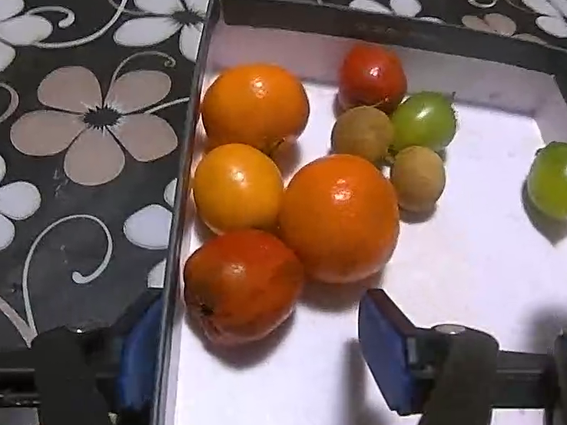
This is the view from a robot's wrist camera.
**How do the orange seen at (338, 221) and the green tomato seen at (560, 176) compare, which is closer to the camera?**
That's the orange.

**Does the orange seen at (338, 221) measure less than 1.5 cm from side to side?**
no

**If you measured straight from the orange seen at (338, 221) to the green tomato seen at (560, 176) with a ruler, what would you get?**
My estimate is 11.1 cm.

